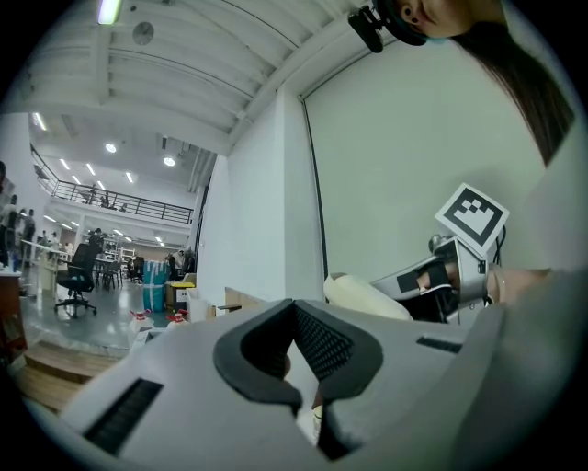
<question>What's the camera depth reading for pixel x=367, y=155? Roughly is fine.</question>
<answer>approximately 563 mm</answer>
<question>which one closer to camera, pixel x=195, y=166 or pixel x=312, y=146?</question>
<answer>pixel x=312, y=146</answer>
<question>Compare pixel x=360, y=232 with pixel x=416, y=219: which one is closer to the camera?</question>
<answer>pixel x=416, y=219</answer>
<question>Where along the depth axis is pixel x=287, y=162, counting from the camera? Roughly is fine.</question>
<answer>approximately 633 mm</answer>
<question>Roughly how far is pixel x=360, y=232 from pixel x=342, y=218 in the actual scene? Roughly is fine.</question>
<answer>approximately 111 mm</answer>
